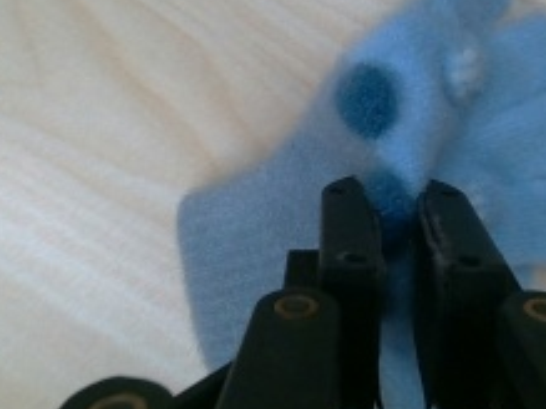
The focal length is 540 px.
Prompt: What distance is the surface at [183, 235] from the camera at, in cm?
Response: ~14.0 centimetres

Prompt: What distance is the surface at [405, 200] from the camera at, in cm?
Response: ~8.8 centimetres

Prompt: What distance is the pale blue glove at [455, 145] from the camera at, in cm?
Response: ~9.2 centimetres

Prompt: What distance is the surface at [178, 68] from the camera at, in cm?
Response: ~14.4 centimetres

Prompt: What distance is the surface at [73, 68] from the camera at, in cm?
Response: ~14.9 centimetres

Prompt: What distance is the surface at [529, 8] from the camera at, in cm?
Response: ~12.7 centimetres

